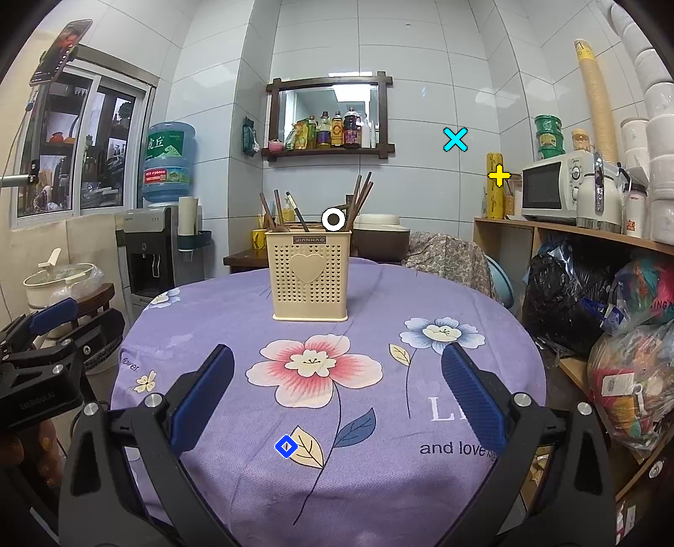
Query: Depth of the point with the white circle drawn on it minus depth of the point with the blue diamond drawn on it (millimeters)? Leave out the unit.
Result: 259
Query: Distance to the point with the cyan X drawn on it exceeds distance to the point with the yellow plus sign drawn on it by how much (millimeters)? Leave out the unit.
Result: 186
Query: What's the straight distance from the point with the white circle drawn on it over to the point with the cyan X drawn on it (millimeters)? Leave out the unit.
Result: 1316
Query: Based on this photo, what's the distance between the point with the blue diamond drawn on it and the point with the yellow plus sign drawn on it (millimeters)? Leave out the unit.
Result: 1441
